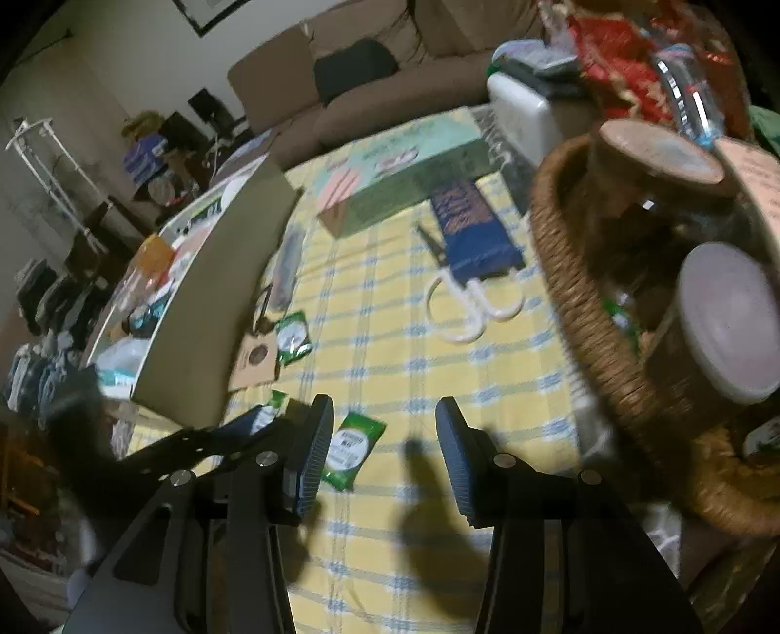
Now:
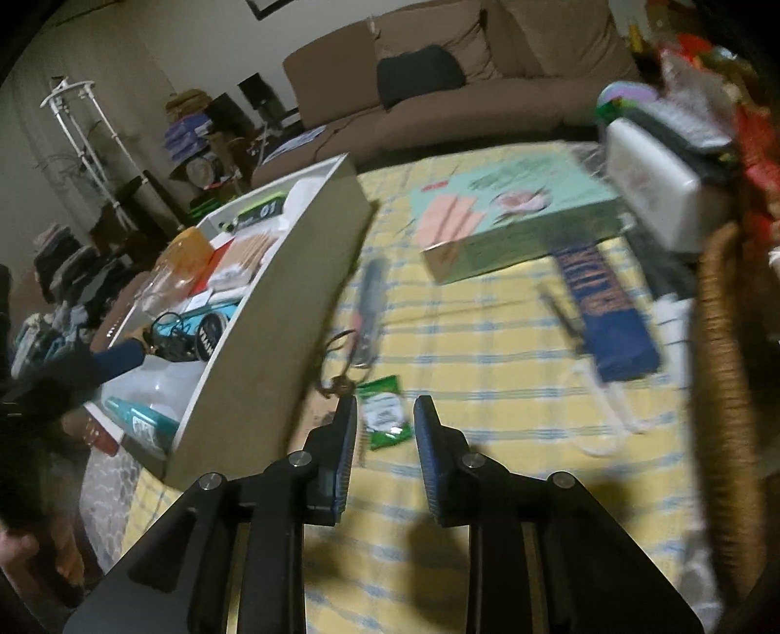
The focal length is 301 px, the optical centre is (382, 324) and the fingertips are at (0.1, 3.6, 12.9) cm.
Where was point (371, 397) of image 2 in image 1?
[283, 328]
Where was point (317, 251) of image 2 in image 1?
[243, 232]
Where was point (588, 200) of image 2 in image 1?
[452, 145]
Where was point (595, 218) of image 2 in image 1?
[463, 159]
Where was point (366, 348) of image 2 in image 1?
[282, 296]
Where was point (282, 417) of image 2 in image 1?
[224, 359]
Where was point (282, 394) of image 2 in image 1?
[221, 339]
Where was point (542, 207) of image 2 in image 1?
[411, 159]
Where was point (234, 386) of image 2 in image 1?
[181, 343]
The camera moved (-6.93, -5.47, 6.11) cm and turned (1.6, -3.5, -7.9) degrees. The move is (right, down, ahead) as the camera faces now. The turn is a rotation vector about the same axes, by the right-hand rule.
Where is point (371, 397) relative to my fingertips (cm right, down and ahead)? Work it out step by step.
Match in image 1: (283, 328)
Lens distortion: small
Corrected for the turn = (283, 328) rotated by (-1.6, 3.5, 7.9) degrees = (303, 324)
Shift in y = 324 − 397 = -73 px
Pixels from centre = 324 − 324 = 0 px
Depth = (focal length × move down − pixels from centre × move ahead) / shift = (301 × (-5.47) − 0 × 6.11) / (-73) = (-1646.47 − 0) / (-73) = -1646.47 / (-73) = 22.6 cm
Right of the camera ≈ -0.9 cm
Down from the camera ≈ 5.7 cm
Offset = (right, down, depth) − fingertips = (-0.9, 5.7, 22.6) − (0.1, 3.6, 12.9) = (-1.0, 2.1, 9.7) cm
Would closing now pinch that exact spot? no
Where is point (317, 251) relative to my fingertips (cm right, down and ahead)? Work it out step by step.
Match in image 1: (243, 232)
Lens distortion: too large to triangulate
Depth by eye ≈ 28.1 cm
Right of the camera ≈ -6.4 cm
Down from the camera ≈ -7.0 cm
Offset = (right, down, depth) − fingertips = (-6.4, -7.0, 28.1) − (0.1, 3.6, 12.9) = (-6.5, -10.6, 15.2) cm
Would closing now pinch that exact spot? no
